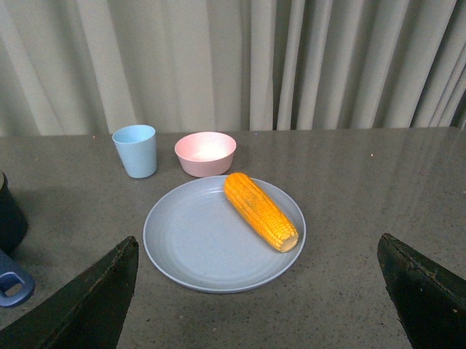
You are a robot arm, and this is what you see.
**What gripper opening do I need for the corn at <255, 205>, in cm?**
Roughly 4.6 cm.

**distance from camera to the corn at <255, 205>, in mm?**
I'd estimate 417 mm.

